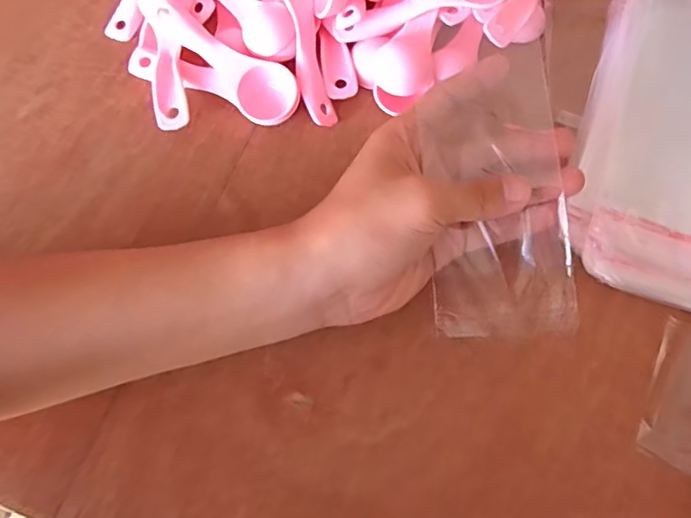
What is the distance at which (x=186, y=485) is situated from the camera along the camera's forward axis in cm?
31.0

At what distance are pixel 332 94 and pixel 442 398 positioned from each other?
0.191 meters

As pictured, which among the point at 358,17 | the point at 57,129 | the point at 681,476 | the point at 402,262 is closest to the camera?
the point at 402,262

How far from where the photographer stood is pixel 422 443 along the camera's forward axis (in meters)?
0.303

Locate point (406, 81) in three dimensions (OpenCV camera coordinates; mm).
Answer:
(37, -108, 326)

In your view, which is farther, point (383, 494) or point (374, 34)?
point (374, 34)

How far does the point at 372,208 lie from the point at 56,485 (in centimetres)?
21.7

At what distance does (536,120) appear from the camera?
282mm

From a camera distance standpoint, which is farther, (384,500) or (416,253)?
(384,500)

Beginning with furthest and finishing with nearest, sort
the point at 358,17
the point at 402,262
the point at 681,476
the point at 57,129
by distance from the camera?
the point at 57,129
the point at 358,17
the point at 681,476
the point at 402,262

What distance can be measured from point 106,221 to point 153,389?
0.340 ft

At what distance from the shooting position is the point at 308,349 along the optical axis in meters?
0.317

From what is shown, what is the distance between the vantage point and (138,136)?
1.175ft

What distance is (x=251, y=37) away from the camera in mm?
344

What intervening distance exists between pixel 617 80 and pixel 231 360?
28.2 centimetres

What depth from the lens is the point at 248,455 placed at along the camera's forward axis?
0.310 metres

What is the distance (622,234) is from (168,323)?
0.236 metres

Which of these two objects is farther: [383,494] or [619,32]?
[619,32]

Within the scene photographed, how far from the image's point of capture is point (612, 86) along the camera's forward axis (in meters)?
0.326

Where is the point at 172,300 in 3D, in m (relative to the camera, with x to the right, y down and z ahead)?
(-0.076, 0.017, 0.263)

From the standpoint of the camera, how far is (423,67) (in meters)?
0.332

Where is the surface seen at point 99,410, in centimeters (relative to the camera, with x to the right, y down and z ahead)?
(-12.7, 7.6, 32.0)

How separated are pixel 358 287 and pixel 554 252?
103 mm
